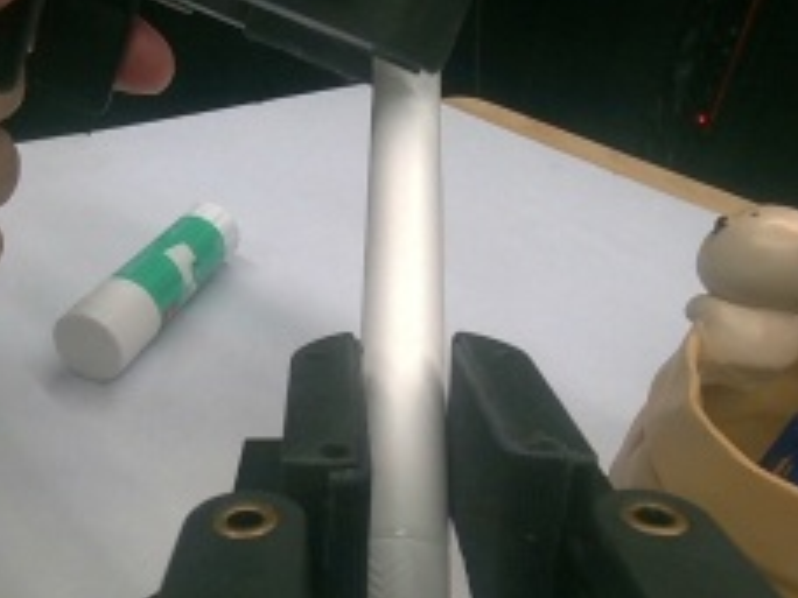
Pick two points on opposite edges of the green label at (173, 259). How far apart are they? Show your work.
Physical size ≈ 2.3 cm
Endpoints: (155, 241), (200, 285)
Apparent size = √((200 - 155)² + (285 - 241)²) = 63 px
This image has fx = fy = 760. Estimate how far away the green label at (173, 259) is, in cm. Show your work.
Distance from the camera = focal length · physical size / apparent size = 760 · 2.3 / 63 = 27.7 cm
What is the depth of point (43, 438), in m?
0.23
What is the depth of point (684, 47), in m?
1.84
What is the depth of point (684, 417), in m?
0.14
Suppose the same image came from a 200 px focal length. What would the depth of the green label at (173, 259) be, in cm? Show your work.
Distance from the camera = focal length · physical size / apparent size = 200 · 2.3 / 63 = 7.3 cm
